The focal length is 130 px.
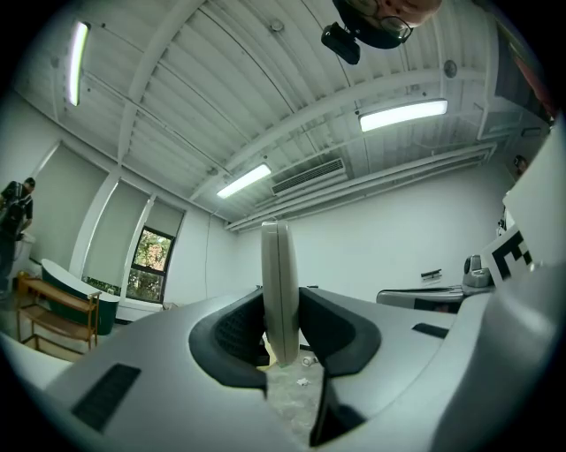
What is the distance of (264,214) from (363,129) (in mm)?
2681

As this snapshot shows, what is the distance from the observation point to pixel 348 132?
5.906ft

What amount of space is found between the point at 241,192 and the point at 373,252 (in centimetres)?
325.0

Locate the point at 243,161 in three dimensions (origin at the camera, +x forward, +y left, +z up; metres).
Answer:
(2.428, 0.790, 1.261)

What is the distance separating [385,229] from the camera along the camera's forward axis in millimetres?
2236

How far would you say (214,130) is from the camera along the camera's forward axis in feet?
5.881

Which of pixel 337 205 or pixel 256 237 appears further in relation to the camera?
pixel 256 237

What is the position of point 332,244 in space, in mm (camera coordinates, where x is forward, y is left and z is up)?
(2702, -1038, -410)

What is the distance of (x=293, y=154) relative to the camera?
7.528 feet

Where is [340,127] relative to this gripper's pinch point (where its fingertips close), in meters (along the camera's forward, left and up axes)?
(1.636, -0.901, 1.620)

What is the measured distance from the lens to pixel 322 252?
276.3 centimetres

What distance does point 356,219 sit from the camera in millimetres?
2615

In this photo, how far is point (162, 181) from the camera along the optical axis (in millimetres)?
2557

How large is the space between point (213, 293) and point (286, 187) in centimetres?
356.3

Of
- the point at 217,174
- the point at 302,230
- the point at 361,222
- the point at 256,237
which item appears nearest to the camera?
the point at 217,174

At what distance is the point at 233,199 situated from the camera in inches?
138.71

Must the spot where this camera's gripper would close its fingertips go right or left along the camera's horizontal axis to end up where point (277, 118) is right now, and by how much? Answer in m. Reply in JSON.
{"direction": "left", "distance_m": 0.105}

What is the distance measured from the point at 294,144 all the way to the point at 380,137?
1561mm

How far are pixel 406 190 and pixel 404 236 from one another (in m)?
1.033

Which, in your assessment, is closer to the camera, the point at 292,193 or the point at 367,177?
the point at 367,177

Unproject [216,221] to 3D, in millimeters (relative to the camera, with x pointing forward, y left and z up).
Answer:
(4066, 2193, 147)

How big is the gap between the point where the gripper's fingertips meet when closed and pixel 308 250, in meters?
2.951

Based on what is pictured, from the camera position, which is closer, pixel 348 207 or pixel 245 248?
pixel 348 207

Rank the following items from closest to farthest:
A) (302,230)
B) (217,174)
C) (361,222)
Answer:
(217,174), (361,222), (302,230)

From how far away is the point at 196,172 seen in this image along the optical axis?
2617mm

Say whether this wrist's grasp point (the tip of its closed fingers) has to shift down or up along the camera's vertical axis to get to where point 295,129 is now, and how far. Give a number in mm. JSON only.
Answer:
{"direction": "up", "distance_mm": 1588}

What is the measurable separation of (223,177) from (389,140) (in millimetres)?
3456
